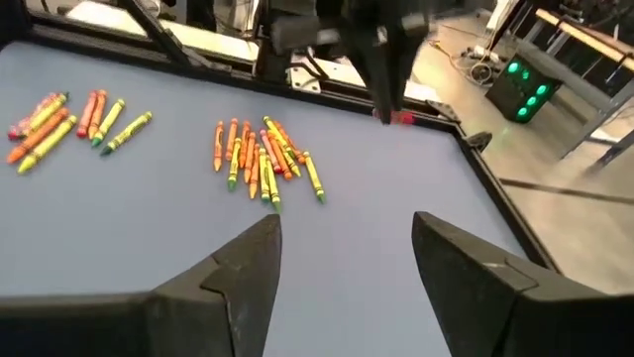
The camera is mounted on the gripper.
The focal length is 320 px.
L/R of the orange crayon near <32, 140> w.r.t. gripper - left
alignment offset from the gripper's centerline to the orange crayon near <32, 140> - 0.304m to the left; 0.026m down
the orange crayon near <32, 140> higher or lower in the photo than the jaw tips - higher
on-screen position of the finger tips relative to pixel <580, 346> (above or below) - above
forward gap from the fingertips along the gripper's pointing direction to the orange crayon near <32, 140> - 0.225m
